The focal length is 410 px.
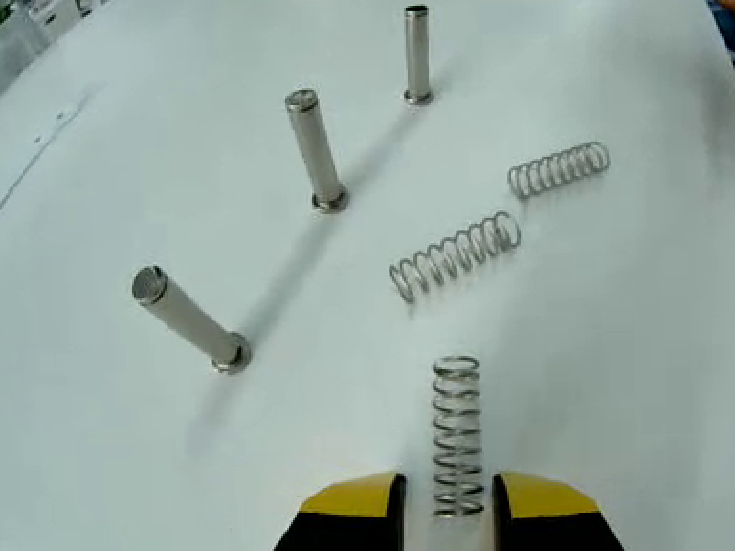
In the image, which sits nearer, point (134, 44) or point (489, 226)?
point (489, 226)

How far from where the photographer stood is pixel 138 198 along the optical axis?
21.3cm

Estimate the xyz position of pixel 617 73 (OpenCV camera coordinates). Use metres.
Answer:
(0.168, -0.149, 0.221)

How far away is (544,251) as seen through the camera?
15.6 cm

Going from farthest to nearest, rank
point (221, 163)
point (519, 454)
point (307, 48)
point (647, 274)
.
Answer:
point (307, 48) > point (221, 163) > point (647, 274) > point (519, 454)

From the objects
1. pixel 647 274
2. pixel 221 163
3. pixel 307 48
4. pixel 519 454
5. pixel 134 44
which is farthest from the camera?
pixel 134 44

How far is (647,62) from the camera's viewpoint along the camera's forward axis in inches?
9.06

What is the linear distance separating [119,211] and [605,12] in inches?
17.09

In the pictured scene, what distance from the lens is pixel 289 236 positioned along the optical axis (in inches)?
7.01

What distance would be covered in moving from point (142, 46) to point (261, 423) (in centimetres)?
44.7

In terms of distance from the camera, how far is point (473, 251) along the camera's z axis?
16.0cm

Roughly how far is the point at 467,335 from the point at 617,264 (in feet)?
0.242

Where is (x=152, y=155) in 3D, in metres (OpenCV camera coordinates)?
(-0.144, -0.079, 0.232)

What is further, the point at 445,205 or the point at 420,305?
the point at 445,205

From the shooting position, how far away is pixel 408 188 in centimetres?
18.2

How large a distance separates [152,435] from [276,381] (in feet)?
0.203

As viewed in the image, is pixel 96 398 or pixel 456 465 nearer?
pixel 456 465

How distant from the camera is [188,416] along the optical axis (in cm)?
14.3

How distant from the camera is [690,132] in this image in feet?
0.611

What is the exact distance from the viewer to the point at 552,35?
25.2 cm

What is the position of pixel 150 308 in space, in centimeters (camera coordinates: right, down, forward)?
(-6.3, 0.8, 10.5)

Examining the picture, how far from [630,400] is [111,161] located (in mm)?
332

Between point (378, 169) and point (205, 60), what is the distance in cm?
22.4
